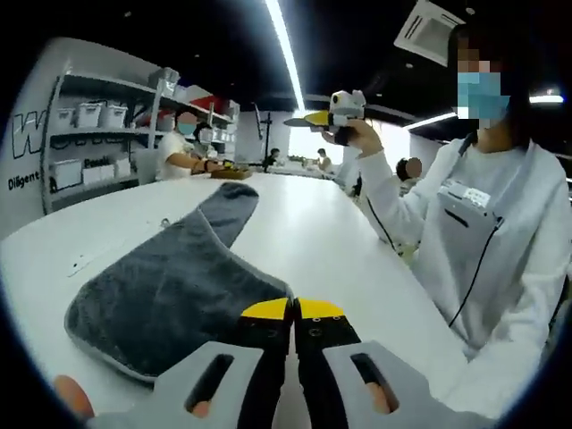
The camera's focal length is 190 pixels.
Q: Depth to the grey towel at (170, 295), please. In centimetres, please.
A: ~18.2 cm
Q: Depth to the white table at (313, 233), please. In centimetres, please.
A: ~45.3 cm
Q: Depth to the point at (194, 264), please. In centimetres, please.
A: ~25.5 cm
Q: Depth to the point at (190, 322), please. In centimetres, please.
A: ~15.8 cm
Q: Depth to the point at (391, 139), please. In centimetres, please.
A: ~527.3 cm
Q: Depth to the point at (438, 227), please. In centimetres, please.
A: ~28.6 cm
